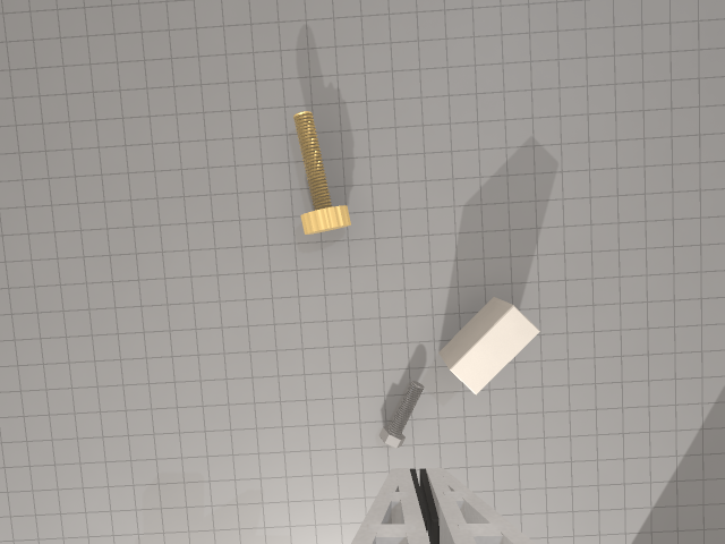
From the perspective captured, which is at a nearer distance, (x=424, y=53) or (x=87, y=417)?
(x=424, y=53)

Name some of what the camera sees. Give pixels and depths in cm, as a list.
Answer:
- box [487,343]: 31.7 cm
- bolt [401,417]: 35.9 cm

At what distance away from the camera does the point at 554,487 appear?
37.6cm

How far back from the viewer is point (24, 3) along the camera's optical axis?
35.4cm

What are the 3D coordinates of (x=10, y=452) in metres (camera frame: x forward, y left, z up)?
(0.380, 0.313, -0.161)

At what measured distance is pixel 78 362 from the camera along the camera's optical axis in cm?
37.4

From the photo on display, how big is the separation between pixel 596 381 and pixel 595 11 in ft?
1.009

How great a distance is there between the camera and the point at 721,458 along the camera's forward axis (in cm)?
37.2

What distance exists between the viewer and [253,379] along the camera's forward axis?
373 millimetres

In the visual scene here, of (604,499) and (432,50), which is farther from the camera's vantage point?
(604,499)

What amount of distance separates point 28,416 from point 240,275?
8.97 inches

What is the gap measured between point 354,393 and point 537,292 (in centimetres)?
18.0

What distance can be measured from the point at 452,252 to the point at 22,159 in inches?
14.72

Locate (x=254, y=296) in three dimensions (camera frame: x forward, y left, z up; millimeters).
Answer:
(368, 93, -21)

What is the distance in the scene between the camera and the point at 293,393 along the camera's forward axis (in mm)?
373

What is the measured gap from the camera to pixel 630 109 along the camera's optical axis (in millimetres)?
354

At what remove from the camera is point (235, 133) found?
14.13 inches

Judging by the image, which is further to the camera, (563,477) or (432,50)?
(563,477)
